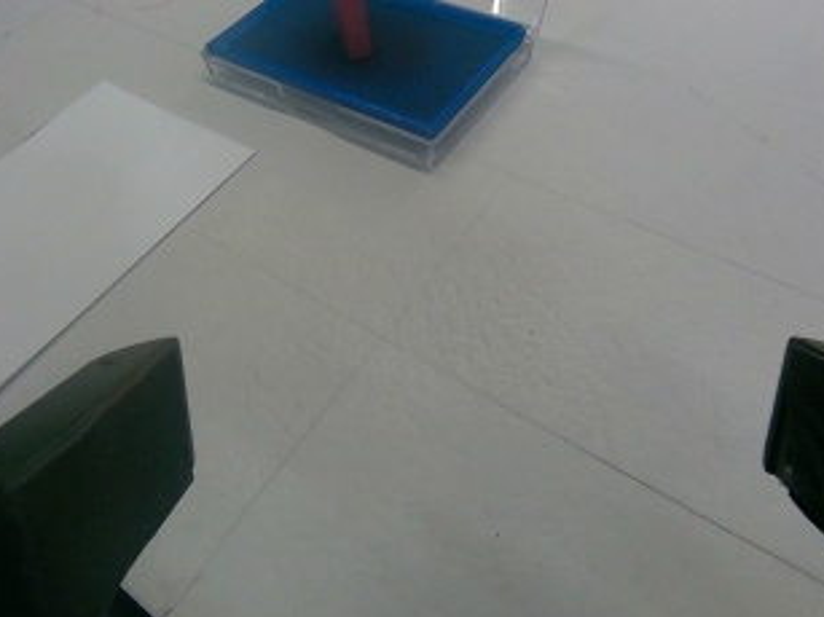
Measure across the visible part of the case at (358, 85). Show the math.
Real size: about 14.0 cm
Opposite edges: (221, 85), (503, 85)
Apparent size = 503 - 221 = 282 px
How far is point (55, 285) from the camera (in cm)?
23.0
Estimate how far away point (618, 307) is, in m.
0.20
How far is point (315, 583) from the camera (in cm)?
16.4
